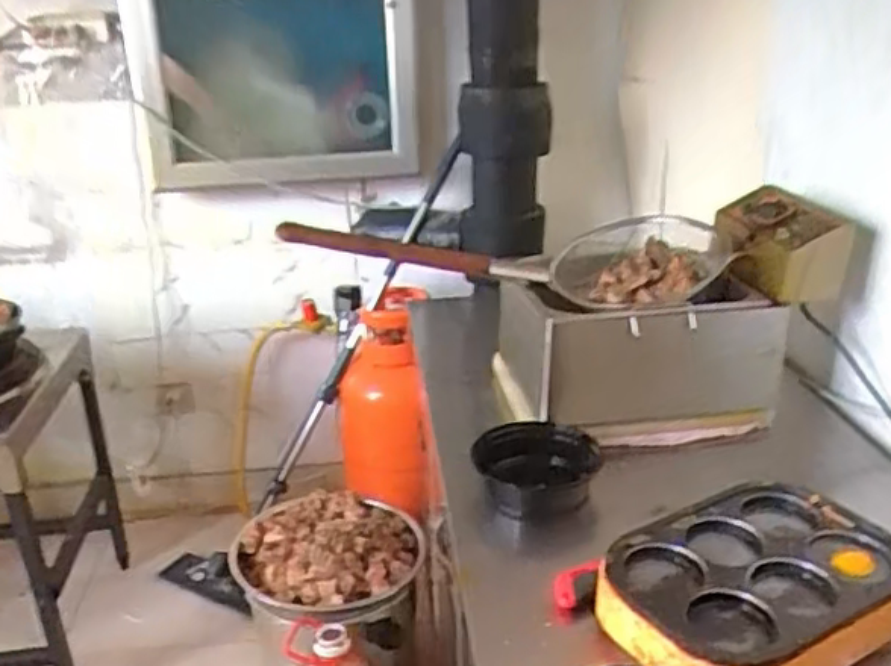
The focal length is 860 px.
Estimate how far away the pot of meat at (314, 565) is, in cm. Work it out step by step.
Endpoints: (228, 556), (424, 556)
Physical size ~ 40.4 cm
Size in the image = 424 - 228 = 196 px
Depth = focal length * physical size / size in the image = 860 * 40.4 / 196 = 177.3 cm
